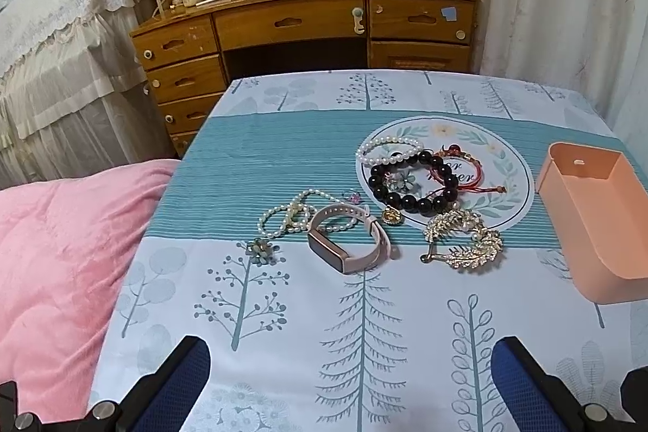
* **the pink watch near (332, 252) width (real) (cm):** 5.8
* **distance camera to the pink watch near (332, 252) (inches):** 10.4
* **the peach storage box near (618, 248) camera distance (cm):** 27.0
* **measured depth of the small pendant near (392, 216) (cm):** 30.6
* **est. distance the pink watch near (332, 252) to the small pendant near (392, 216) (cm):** 7.5
